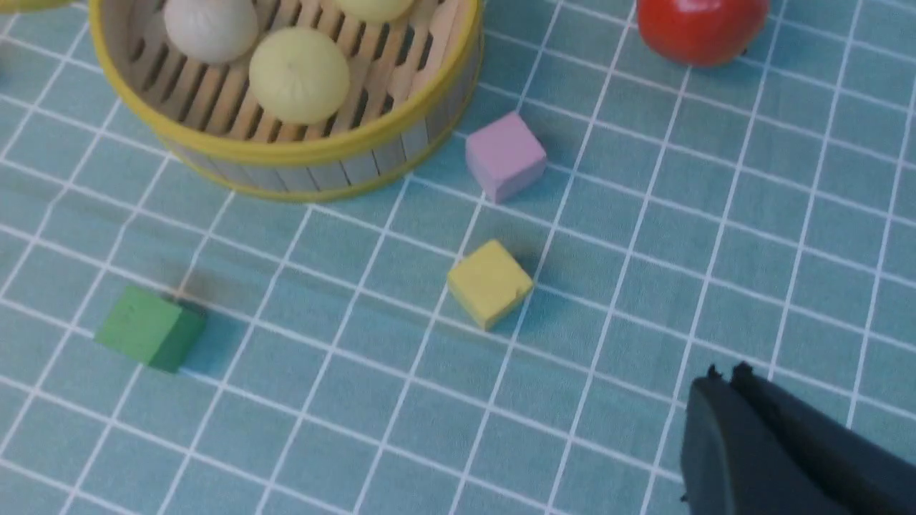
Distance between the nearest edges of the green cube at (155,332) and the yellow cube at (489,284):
14.2 cm
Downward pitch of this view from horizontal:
71 degrees
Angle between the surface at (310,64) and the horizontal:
21 degrees
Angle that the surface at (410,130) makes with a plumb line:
0 degrees
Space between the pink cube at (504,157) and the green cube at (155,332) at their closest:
17.8 cm
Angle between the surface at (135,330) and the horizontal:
2 degrees
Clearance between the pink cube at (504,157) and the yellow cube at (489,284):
3.7 cm
